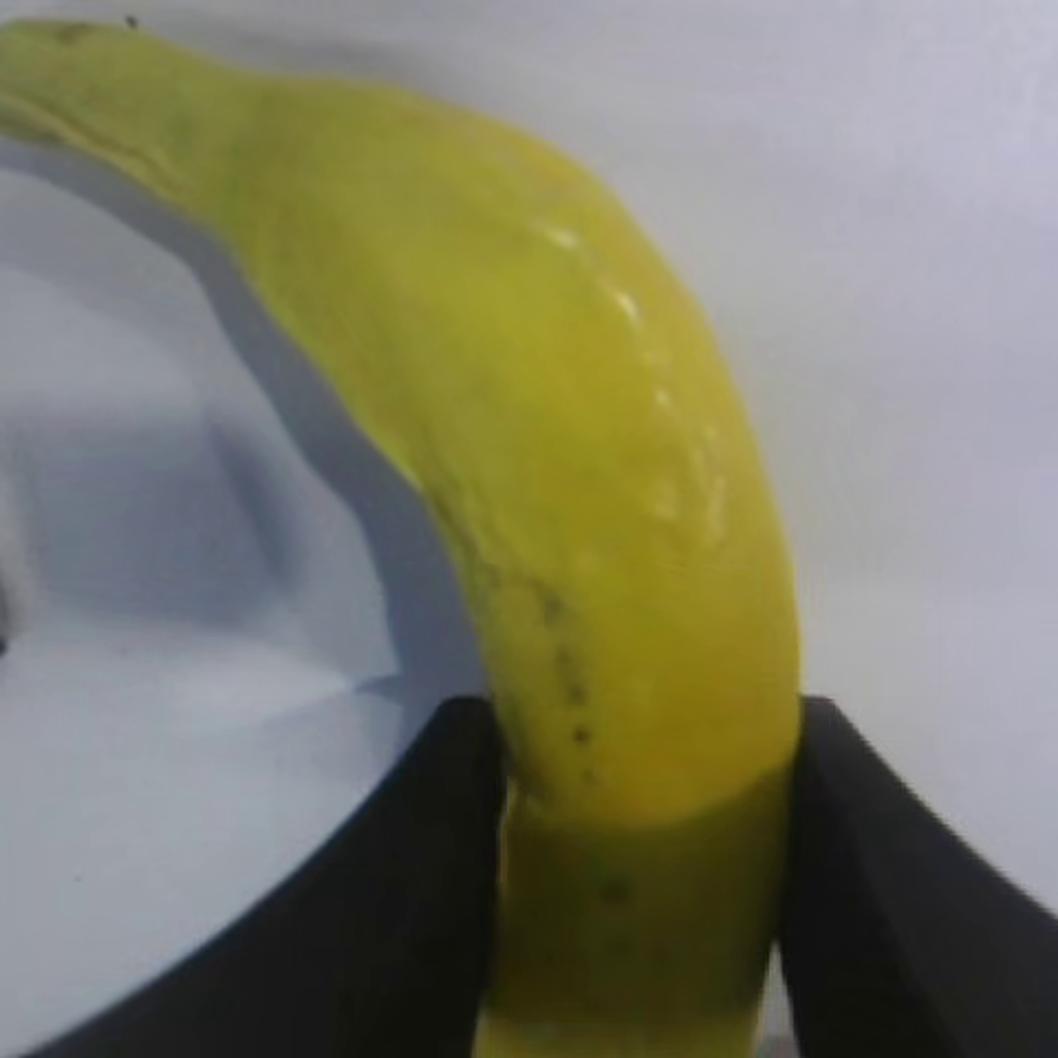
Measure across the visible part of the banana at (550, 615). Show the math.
Physical size: about 10.0 cm
Edges: (258, 72), (760, 1004)
Size in the image = sqrt((760 - 258)^2 + (1004 - 72)^2) = 1059 px
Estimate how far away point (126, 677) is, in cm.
13.4
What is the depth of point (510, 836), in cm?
10.1
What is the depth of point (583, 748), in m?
0.095
